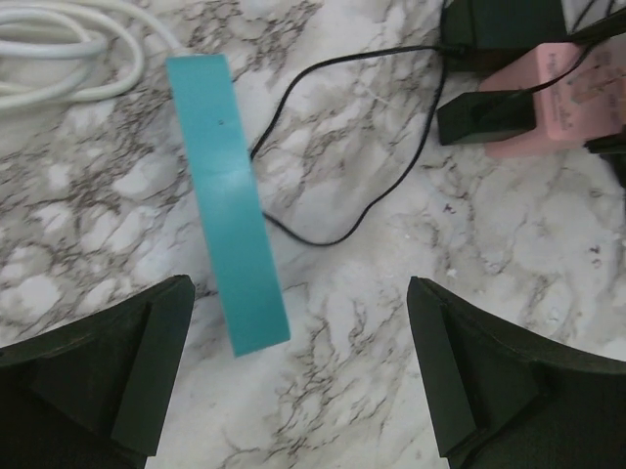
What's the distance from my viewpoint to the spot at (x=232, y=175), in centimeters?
19.5 centimeters.

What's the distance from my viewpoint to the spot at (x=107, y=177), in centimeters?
22.6 centimeters.

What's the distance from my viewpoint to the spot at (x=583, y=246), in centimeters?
30.5 centimeters.

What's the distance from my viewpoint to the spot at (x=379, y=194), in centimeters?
26.6 centimeters.

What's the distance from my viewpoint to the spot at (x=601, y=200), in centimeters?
31.2 centimeters.

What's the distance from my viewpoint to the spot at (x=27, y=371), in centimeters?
6.4 centimeters.

